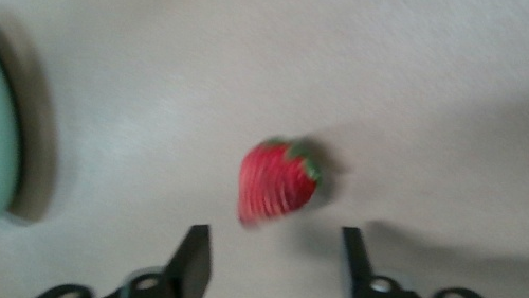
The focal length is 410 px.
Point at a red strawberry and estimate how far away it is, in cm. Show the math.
Location: (278, 174)
Opposite edges: (239, 188), (317, 165)
Size in pixels = sqrt((317 - 239)^2 + (188 - 165)^2) = 81 px
Actual size: about 3.4 cm
Depth = focal length * actual size / size in pixels = 410 * 3.4 / 81 = 17.2 cm
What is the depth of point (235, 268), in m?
0.21
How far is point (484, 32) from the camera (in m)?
0.13
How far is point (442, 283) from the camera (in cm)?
14.8
